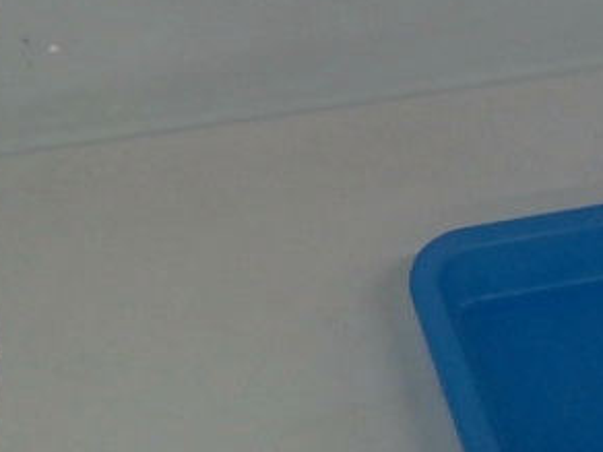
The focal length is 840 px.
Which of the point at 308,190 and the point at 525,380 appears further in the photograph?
the point at 308,190

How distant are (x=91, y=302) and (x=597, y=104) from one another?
334 mm

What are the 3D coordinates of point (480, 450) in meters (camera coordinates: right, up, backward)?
(0.069, -0.087, -0.337)

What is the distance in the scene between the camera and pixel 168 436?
0.386 m

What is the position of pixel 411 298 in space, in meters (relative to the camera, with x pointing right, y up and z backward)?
(0.050, -0.033, -0.393)

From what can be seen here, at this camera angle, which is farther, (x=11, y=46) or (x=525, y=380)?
(x=11, y=46)

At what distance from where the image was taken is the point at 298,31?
21.14 inches

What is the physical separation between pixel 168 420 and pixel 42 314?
0.098 meters

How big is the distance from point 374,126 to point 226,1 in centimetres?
12.4

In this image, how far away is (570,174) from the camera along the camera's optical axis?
0.489 meters

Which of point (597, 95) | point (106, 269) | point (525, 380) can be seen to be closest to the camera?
point (525, 380)

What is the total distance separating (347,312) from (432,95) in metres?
0.191

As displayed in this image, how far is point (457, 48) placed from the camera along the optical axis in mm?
557

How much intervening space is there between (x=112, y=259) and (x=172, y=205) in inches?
1.98

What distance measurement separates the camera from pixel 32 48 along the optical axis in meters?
0.518

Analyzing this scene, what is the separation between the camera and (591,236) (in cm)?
41.8

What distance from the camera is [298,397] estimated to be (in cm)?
39.5

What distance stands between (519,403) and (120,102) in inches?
12.23

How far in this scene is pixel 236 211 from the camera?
486mm

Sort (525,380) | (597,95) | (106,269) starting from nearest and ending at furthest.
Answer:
(525,380), (106,269), (597,95)

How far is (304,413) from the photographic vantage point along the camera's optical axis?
1.276ft

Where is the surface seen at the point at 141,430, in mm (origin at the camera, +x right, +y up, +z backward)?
(-73, -93, -388)
